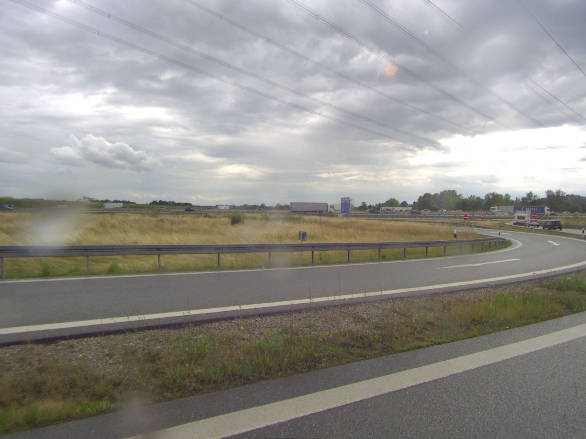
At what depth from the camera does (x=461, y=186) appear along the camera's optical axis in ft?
173

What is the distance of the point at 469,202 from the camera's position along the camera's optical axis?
5285 cm

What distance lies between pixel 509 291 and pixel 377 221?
148ft

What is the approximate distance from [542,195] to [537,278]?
166 feet

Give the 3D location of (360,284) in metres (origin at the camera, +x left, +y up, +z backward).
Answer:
(-1.50, -1.39, -8.02)

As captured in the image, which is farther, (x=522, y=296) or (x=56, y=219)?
(x=56, y=219)

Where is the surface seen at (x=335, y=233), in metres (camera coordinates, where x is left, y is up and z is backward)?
(-3.70, -1.15, -31.46)

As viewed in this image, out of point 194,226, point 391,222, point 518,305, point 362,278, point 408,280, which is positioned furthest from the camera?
point 391,222

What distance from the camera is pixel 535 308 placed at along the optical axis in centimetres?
660

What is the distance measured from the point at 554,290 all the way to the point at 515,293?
1.83m

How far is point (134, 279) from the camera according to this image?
8.81m

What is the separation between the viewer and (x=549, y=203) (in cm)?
5091

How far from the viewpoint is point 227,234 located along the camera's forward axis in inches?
1091

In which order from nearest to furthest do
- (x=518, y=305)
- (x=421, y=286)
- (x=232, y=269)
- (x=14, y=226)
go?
(x=518, y=305), (x=421, y=286), (x=232, y=269), (x=14, y=226)

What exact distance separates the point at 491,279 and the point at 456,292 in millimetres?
2126

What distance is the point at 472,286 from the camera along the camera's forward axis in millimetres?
8520

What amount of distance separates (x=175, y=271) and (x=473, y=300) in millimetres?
7956

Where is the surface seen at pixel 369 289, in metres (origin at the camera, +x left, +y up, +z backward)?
(-1.63, -1.44, -7.66)

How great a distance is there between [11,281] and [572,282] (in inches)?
529

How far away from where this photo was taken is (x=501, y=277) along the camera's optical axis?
33.6 ft

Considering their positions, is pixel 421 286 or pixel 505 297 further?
pixel 421 286

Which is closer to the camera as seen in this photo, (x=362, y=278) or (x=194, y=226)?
(x=362, y=278)

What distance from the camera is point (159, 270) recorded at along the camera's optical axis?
10.4 meters
